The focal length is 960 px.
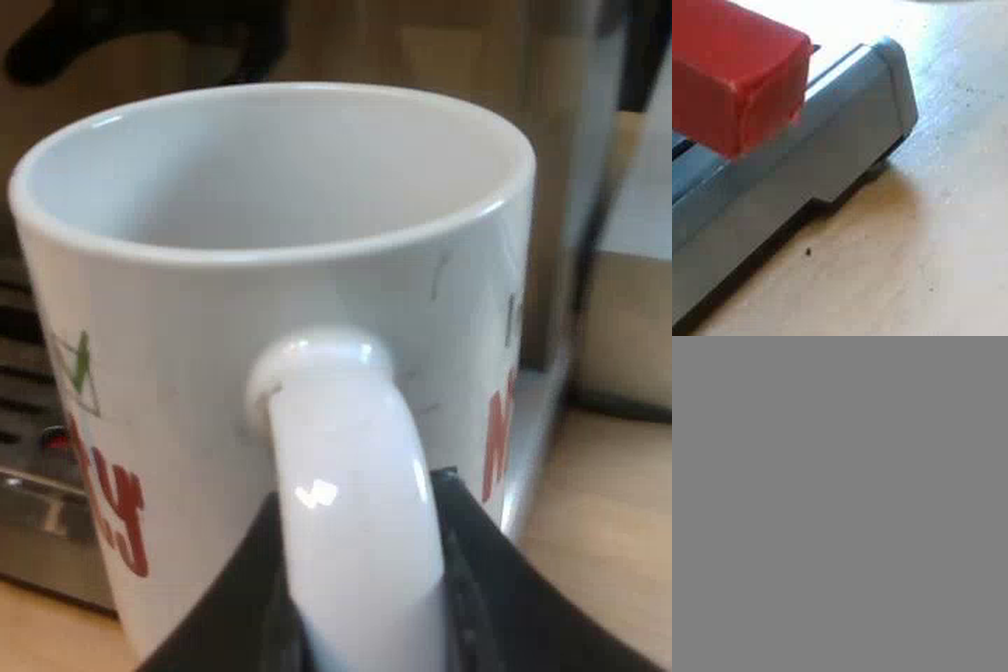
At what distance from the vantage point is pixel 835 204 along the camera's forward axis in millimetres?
418

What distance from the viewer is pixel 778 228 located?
374 millimetres

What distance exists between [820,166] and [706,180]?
5.7 centimetres

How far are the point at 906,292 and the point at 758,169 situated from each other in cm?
7.7

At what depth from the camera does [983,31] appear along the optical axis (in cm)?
53.1

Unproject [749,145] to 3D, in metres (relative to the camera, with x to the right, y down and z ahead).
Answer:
(-0.015, -0.004, 0.157)

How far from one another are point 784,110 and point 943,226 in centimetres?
25.5

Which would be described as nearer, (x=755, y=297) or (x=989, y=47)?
(x=755, y=297)

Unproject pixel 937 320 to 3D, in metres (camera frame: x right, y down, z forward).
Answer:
(0.037, 0.058, 0.369)

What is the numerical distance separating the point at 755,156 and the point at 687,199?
3.3 cm

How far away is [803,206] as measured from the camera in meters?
0.415

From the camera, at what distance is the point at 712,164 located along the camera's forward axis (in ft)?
1.143

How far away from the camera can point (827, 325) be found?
1.201 ft

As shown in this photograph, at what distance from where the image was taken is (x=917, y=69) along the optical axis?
0.499 m

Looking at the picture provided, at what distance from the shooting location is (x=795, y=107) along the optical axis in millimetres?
165

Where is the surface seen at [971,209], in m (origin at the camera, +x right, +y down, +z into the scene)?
(0.057, 0.018, 0.417)

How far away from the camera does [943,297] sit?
0.378 meters

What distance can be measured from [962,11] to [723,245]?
254 mm

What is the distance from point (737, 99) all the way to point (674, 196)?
0.190m

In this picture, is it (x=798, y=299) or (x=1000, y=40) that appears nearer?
(x=798, y=299)
